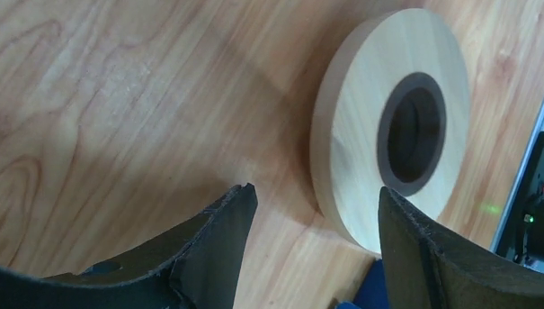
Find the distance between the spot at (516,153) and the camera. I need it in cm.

36 cm

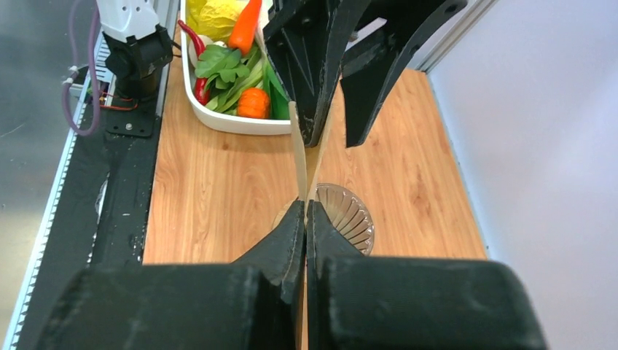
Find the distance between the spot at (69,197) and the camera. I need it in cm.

45 cm

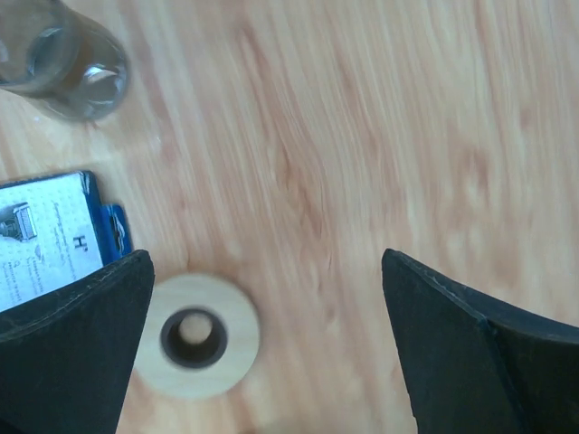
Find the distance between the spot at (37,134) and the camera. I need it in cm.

33 cm

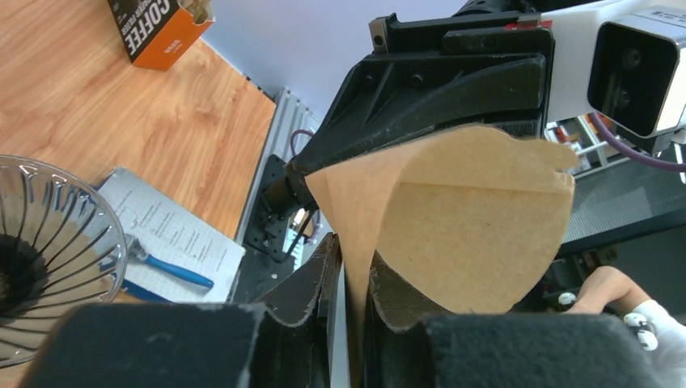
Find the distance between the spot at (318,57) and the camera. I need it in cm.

74 cm

